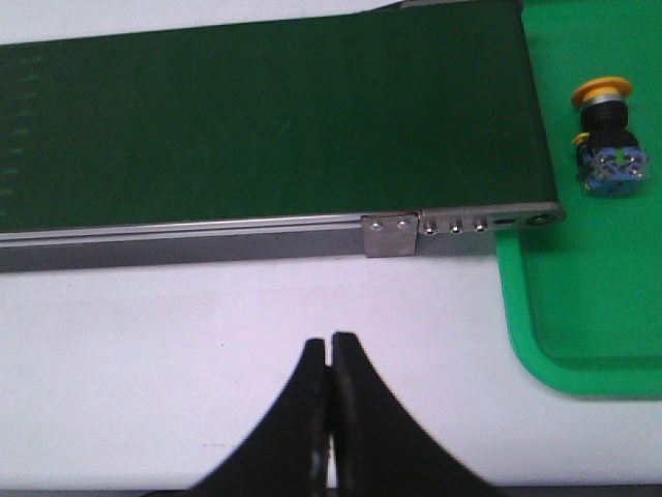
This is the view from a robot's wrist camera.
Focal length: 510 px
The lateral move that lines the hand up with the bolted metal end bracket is 3.5 cm right.
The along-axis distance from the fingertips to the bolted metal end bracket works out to 19.2 cm.
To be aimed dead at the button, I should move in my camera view up.
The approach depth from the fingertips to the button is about 24.1 cm.
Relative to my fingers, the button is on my right.
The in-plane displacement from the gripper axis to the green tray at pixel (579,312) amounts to 15.3 cm right and 8.6 cm down.
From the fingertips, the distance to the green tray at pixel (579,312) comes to 25.7 cm.
